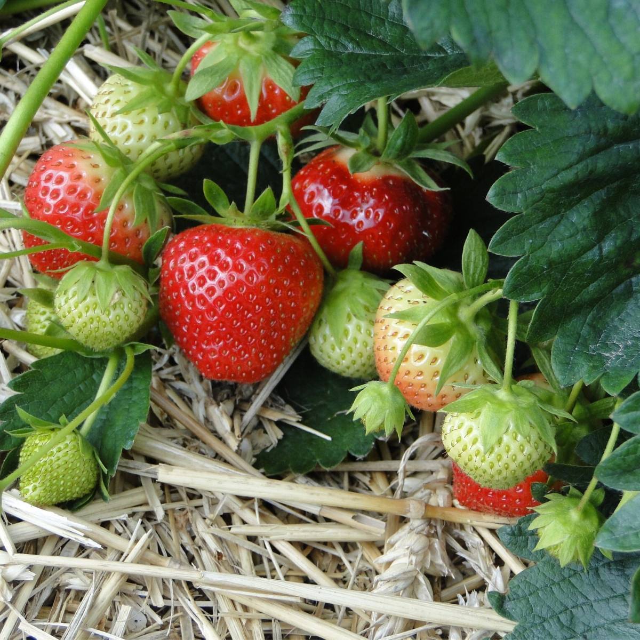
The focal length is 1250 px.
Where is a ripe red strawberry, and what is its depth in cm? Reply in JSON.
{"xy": [238, 298], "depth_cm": 28.9}
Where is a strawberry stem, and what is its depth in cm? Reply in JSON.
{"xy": [292, 198], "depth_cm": 28.7}
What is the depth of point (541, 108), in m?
0.261
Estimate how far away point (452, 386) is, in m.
0.279
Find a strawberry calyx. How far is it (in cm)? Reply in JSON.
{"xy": [390, 152], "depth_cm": 30.3}
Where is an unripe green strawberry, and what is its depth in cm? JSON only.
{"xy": [501, 432], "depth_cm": 25.6}
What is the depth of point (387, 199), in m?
0.302
